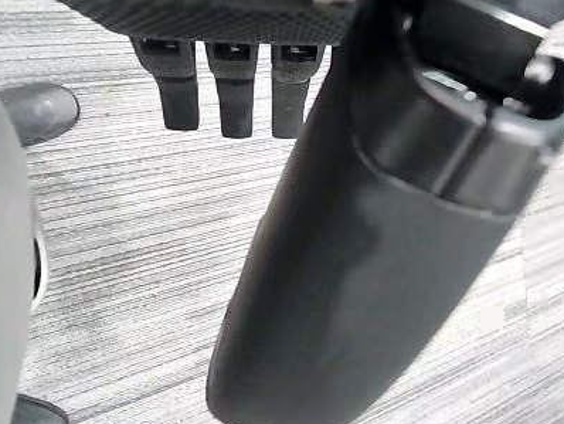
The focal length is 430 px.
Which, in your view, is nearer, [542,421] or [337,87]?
[337,87]

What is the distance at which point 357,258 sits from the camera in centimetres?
6.8

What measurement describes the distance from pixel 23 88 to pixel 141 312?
31.4 centimetres

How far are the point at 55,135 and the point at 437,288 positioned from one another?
1.746 ft

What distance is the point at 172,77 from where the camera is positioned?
0.126 m

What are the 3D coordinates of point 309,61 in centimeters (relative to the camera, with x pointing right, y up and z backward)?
(0.8, 4.3, -12.0)

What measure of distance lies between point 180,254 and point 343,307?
1.786 feet

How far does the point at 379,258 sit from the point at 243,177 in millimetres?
557

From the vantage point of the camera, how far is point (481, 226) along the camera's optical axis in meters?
0.065

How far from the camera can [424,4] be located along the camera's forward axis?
0.172 feet

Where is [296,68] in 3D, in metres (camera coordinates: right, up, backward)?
(0.004, 0.043, -0.126)

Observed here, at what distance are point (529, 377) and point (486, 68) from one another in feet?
3.207

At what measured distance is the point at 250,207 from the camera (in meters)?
0.627

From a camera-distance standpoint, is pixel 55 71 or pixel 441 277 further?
pixel 55 71

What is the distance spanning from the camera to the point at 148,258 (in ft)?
1.898

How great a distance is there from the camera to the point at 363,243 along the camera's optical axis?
66 mm

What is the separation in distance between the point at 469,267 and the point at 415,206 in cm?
1.8

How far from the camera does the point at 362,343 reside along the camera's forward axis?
78 millimetres

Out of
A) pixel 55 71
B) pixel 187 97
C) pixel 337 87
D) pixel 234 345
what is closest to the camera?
pixel 337 87

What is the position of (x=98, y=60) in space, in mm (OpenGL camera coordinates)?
(-228, 189, -519)

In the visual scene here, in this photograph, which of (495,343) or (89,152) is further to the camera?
(495,343)

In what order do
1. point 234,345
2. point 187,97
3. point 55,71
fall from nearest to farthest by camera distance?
point 234,345 < point 187,97 < point 55,71

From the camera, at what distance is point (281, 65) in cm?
12.6
